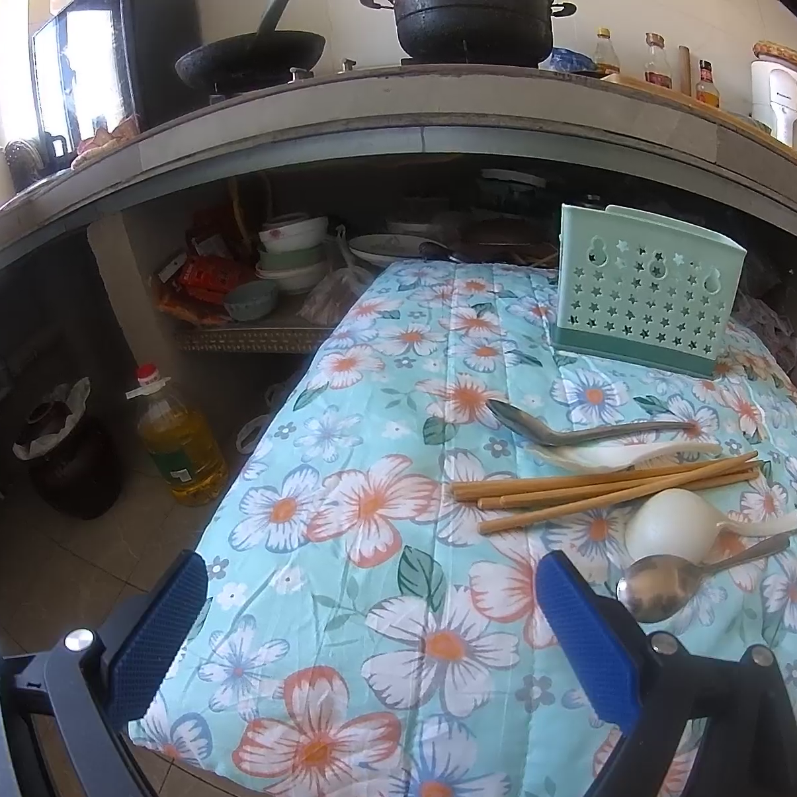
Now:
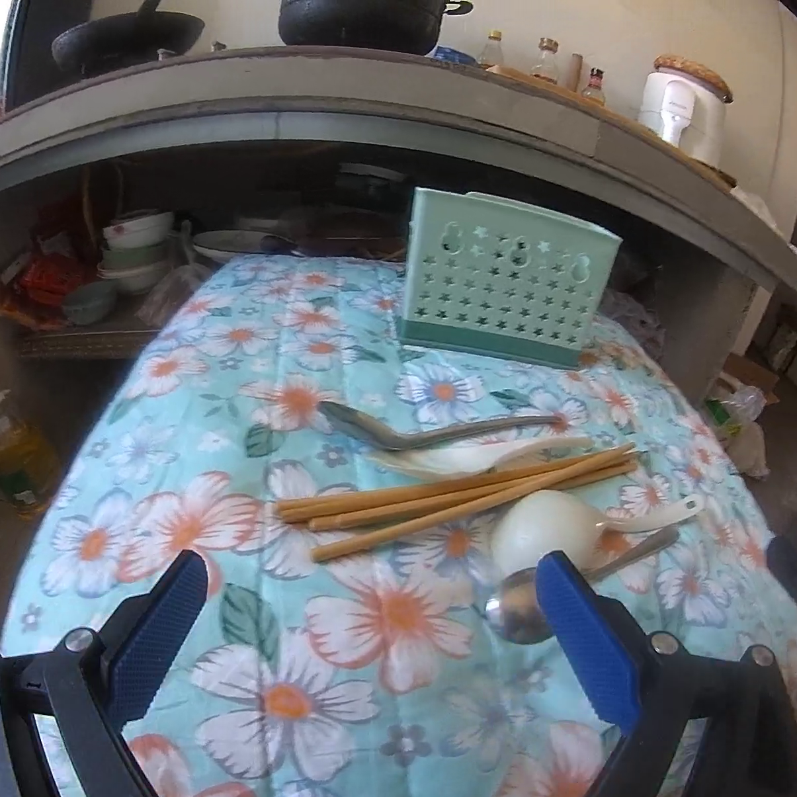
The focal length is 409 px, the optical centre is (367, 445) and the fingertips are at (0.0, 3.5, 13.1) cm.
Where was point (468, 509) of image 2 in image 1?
[609, 500]
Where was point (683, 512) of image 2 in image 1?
[795, 522]
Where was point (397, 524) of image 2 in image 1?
[549, 508]
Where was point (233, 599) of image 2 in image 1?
[410, 559]
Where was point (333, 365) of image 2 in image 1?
[497, 367]
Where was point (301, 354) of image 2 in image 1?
[468, 357]
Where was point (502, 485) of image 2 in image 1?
[638, 481]
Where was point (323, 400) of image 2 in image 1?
[489, 398]
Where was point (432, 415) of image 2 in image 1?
[583, 416]
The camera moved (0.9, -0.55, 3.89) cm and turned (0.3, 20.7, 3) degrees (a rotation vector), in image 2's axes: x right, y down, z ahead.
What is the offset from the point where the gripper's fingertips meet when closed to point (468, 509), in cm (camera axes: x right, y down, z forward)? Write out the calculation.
Match in image 1: (609, 500)
Lens distortion: too large to triangulate
Depth by eye: about 20.3 cm
Right of the camera: about 5.2 cm
Down from the camera: about 3.3 cm
From the fingertips = (right, down, depth) - fingertips = (5.2, 3.3, 20.3) - (0.0, 3.5, 13.1) = (5.2, -0.2, 7.2) cm
Would the fingertips close on that exact spot? no
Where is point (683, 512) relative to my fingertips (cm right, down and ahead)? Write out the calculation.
Match in image 1: (795, 522)
Lens distortion: too large to triangulate
Depth by eye: about 22.4 cm
Right of the camera: about 22.6 cm
Down from the camera: about 4.7 cm
From the fingertips = (right, down, depth) - fingertips = (22.6, 4.7, 22.4) - (0.0, 3.5, 13.1) = (22.6, 1.2, 9.3) cm
Would the fingertips close on that exact spot? no
